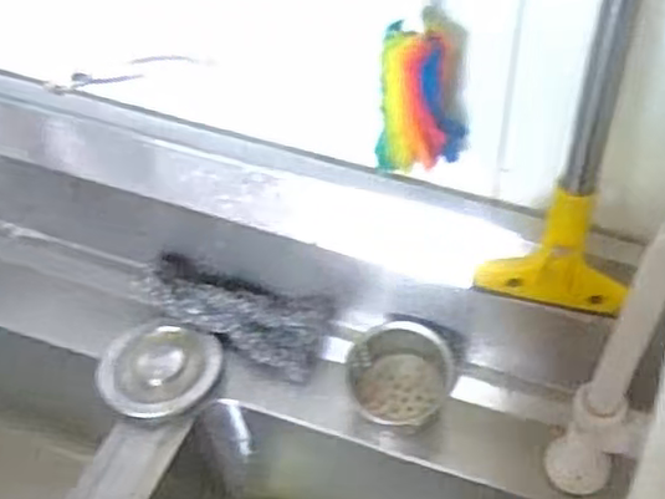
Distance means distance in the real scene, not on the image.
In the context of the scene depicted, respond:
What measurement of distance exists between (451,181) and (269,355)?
0.633 feet

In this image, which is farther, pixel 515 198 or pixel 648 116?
pixel 515 198

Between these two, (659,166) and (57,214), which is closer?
(659,166)

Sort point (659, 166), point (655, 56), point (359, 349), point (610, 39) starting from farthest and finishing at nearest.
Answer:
1. point (359, 349)
2. point (659, 166)
3. point (655, 56)
4. point (610, 39)

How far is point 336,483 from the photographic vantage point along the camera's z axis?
669 mm

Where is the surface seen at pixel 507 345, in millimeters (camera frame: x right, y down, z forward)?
(129, 71, 577)

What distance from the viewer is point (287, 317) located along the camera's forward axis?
1.961ft

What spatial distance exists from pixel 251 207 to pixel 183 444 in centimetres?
17.3

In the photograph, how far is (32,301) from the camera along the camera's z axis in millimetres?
724

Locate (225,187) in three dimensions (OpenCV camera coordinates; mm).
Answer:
(-73, -43, 575)

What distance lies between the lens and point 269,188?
570mm

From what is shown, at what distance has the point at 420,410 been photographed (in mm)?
574

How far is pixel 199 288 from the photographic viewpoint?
2.046ft

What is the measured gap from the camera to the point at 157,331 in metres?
0.61

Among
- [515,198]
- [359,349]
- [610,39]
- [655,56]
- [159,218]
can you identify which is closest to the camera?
[610,39]

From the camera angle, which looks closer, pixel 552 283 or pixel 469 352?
pixel 552 283

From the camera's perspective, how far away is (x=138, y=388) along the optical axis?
1.970 feet

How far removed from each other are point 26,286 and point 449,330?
372 mm

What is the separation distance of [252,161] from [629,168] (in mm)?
257

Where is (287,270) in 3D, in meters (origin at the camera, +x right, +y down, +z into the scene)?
(-0.033, 0.016, 0.615)

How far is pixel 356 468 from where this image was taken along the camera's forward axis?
65.6cm

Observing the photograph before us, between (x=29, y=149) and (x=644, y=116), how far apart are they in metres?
0.44

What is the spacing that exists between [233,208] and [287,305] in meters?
0.09
